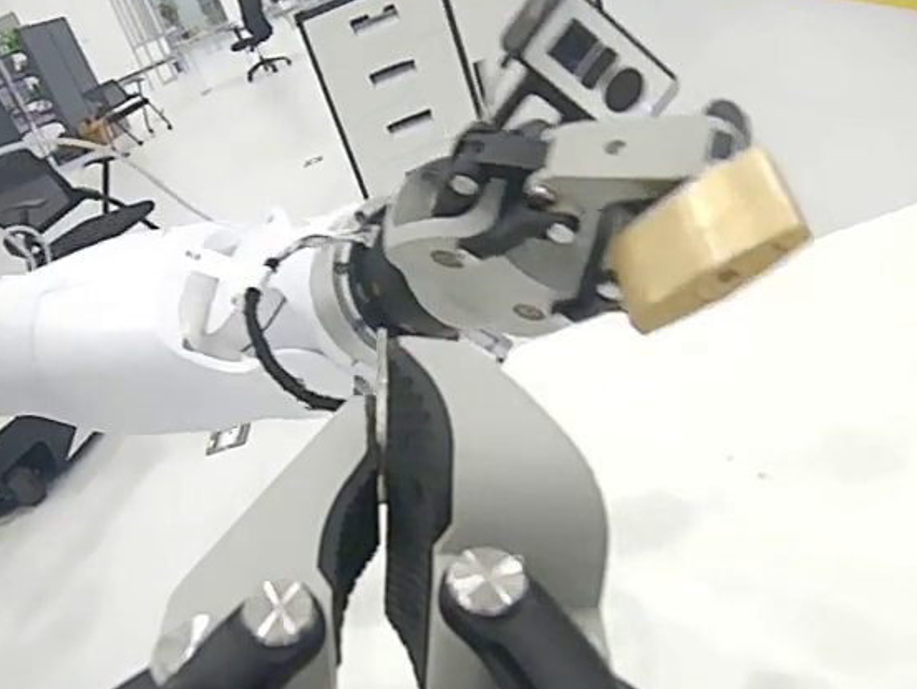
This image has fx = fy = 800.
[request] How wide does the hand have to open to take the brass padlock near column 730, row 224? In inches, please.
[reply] It's about 1.1 inches across.
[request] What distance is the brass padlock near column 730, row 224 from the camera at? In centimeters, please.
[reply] About 18.9 centimeters.
